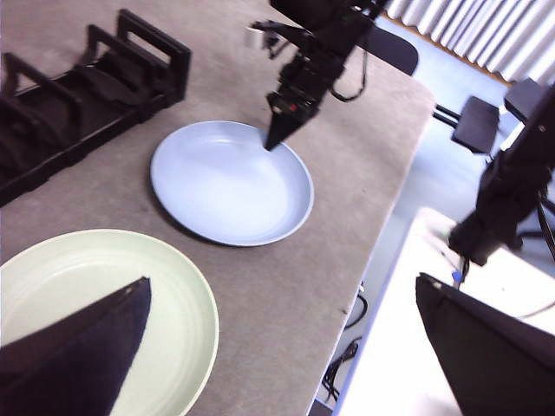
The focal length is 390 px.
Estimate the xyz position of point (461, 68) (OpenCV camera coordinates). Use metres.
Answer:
(1.345, -1.067, 2.999)

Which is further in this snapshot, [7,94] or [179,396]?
[7,94]

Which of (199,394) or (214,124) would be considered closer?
(199,394)

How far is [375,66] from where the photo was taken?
846 mm

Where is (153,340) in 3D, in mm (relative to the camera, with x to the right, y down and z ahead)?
(-118, 119, 359)

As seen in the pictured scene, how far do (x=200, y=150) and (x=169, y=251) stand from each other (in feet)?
0.595

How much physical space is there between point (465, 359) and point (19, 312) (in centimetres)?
36.2

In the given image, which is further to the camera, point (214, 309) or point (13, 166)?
point (13, 166)

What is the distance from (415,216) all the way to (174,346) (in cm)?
38.7

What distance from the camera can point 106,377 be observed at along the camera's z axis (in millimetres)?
100

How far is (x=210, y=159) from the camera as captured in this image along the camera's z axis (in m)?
0.524

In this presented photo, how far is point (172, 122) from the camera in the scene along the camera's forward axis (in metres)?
0.550

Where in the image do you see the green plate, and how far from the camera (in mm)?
[178,303], 381 mm

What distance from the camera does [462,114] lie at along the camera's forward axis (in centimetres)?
157.4

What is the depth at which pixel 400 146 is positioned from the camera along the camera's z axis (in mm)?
685

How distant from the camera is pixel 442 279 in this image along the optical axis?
51.7 centimetres

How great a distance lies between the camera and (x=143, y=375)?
13.32 inches

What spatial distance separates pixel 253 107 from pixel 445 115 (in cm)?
125.0
